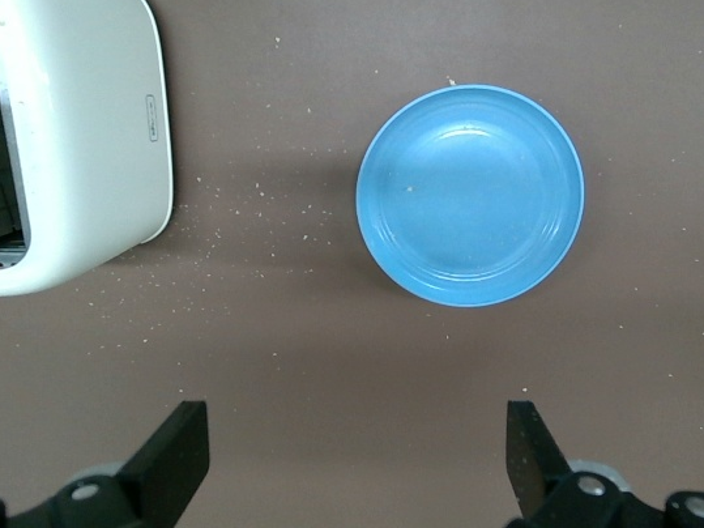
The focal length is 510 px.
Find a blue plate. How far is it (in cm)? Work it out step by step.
Pixel: (470, 195)
Edge pixels: (355, 196), (584, 196)
Apparent size = 584 − 355 = 229 px
True size ≈ 20.0 cm
Depth = focal length × true size ÷ apparent size = 510 × 20.0 ÷ 229 = 44.5 cm
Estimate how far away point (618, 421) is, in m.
0.525
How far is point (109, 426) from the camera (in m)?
0.534
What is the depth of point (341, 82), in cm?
44.3
